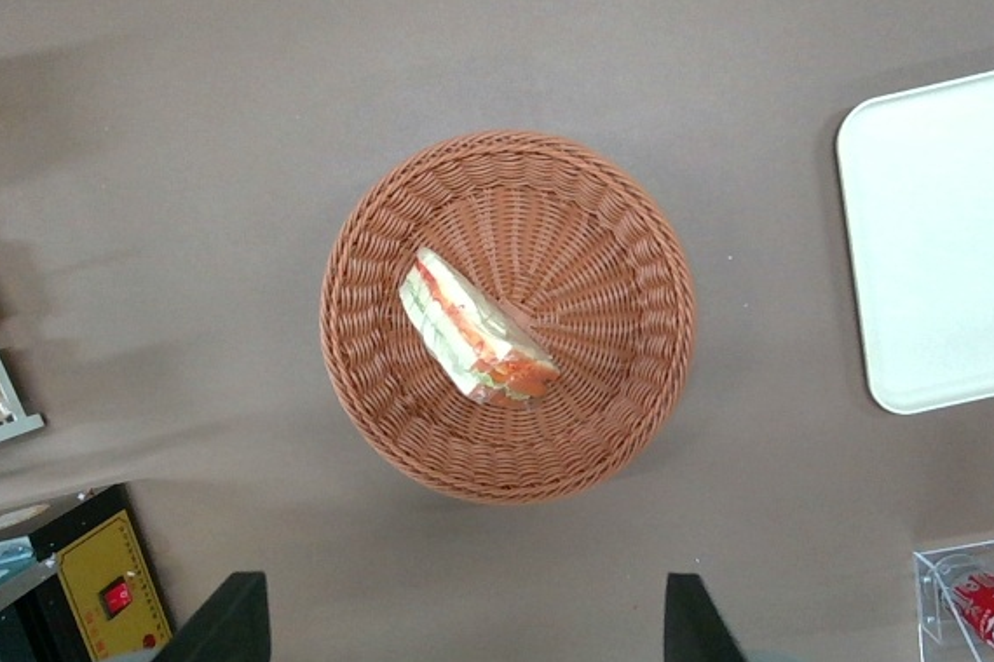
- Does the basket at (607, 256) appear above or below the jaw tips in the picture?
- Above
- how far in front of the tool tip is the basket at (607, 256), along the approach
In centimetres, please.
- 41.1 centimetres
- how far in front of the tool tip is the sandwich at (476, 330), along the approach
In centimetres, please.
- 32.1 centimetres
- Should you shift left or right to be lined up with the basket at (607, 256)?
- Right
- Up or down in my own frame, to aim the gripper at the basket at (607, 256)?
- Up
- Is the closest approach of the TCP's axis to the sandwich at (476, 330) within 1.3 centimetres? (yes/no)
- No
